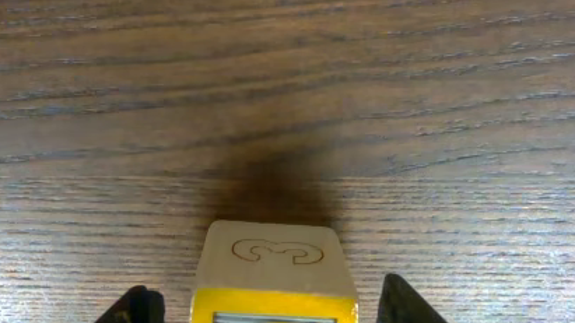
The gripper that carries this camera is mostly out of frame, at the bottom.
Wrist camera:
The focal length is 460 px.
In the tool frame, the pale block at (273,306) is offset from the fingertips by 0.004 m right, 0.012 m up and 0.011 m back.
